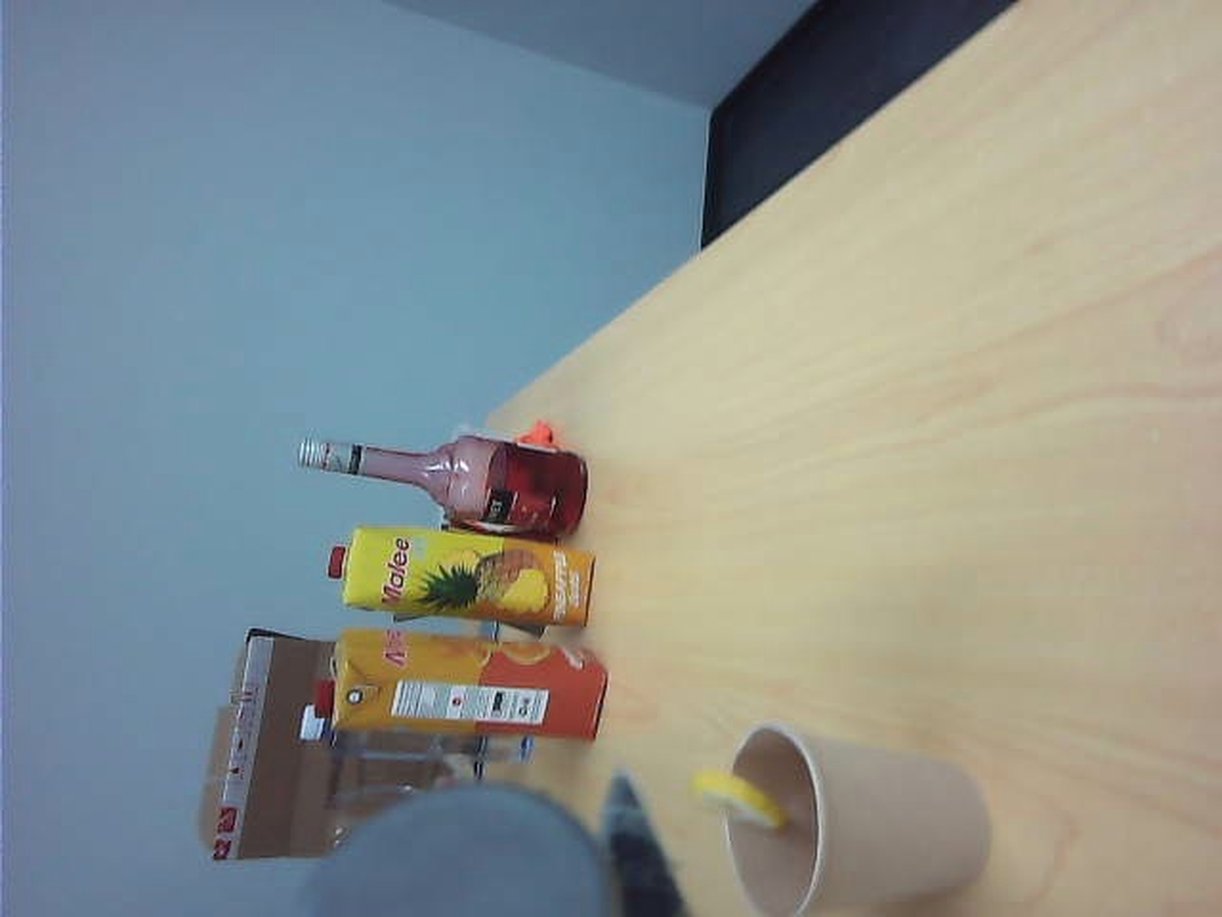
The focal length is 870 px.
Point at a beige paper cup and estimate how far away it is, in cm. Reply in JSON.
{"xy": [888, 826], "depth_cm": 34.4}
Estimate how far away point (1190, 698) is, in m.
0.300
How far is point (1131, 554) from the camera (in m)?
0.329
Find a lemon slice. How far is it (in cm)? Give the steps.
Location: (745, 803)
Opposite edges: (693, 776), (783, 821)
Span in pixels = √((783 − 693)² + (821 − 776)²) = 101 px
Physical span ≈ 4.3 cm
Distance = focal length × physical span ÷ span in pixels = 870 × 4.3 ÷ 101 = 37.0 cm
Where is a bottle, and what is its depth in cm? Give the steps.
Location: (506, 488)
Opposite edges: (300, 454), (583, 500)
Span in pixels = √((583 − 300)² + (500 − 454)²) = 287 px
Physical span ≈ 28.3 cm
Distance = focal length × physical span ÷ span in pixels = 870 × 28.3 ÷ 287 = 85.8 cm
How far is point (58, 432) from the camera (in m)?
1.441
